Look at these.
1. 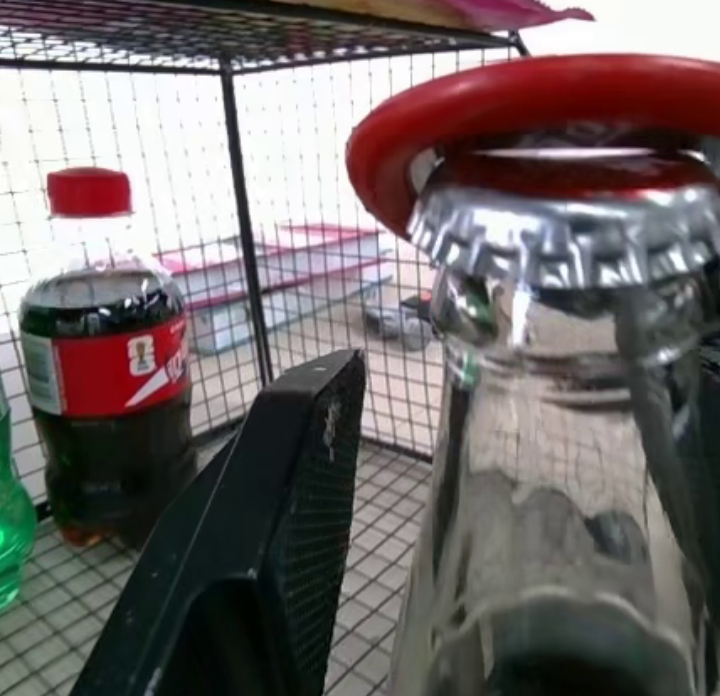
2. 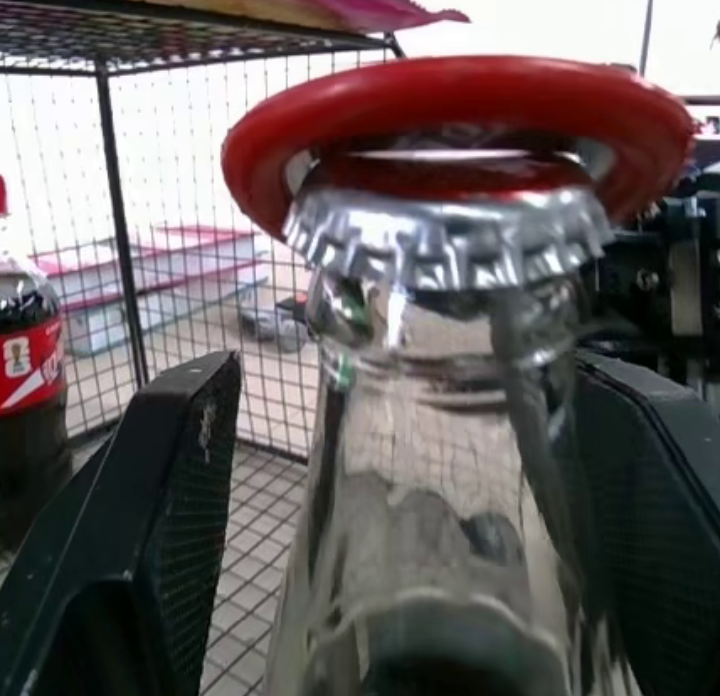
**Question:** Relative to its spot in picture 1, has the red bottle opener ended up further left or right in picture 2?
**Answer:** left

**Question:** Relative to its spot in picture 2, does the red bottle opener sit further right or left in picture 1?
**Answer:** right

